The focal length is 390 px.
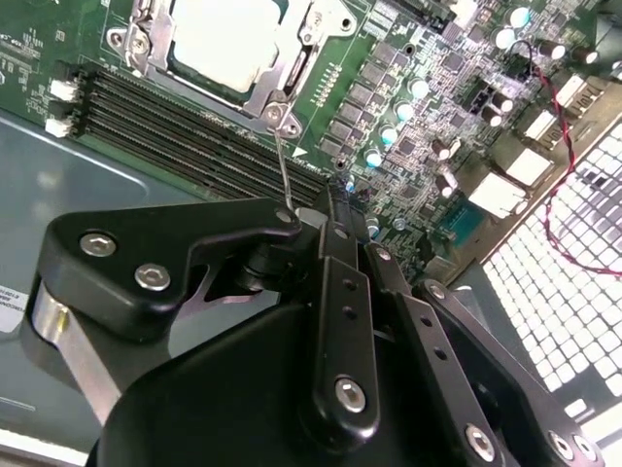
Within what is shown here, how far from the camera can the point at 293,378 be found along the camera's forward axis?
70 mm

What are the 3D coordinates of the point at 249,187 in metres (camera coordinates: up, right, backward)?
(0.025, -0.034, -0.221)

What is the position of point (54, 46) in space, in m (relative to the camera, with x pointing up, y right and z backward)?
(0.090, -0.124, -0.186)

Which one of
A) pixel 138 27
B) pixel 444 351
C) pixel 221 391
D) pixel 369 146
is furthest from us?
pixel 369 146

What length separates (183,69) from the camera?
184 millimetres

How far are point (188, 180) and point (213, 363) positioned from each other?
0.562 feet

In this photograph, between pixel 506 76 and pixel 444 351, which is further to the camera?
pixel 506 76

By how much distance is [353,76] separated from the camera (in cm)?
18.7

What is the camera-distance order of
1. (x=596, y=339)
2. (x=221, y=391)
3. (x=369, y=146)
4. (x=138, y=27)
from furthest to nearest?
(x=369, y=146) → (x=138, y=27) → (x=596, y=339) → (x=221, y=391)

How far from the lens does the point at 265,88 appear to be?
0.186 meters

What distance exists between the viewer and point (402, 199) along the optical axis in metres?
0.223

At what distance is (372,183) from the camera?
21.8 cm

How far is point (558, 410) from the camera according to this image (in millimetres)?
87

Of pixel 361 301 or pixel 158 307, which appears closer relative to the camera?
pixel 158 307

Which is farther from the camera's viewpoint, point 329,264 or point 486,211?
point 486,211

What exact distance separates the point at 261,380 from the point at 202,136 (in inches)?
6.54

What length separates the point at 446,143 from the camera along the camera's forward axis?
20.3cm

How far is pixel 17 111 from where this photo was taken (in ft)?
0.669

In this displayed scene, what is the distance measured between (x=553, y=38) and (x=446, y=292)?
13.9cm

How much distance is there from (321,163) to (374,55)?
6.1 centimetres

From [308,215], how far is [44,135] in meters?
0.166

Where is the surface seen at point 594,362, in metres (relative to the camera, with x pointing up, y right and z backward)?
(-0.044, 0.096, -0.128)

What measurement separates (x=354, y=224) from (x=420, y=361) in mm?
64
